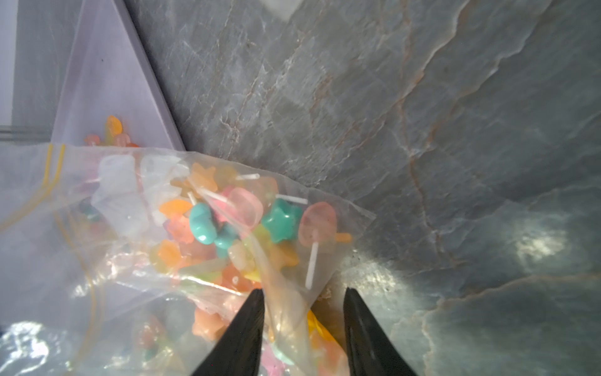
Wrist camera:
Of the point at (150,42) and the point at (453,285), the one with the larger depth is the point at (150,42).
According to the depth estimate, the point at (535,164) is 3.1 inches from the camera.
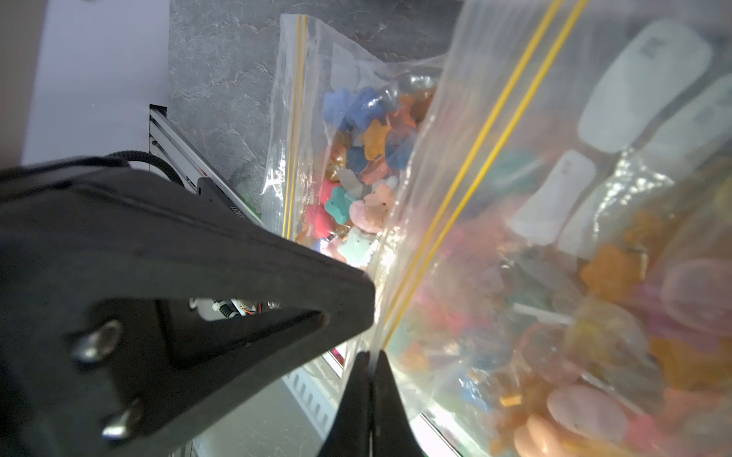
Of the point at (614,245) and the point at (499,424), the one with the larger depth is the point at (499,424).
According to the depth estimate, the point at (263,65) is 8.9 inches from the camera.
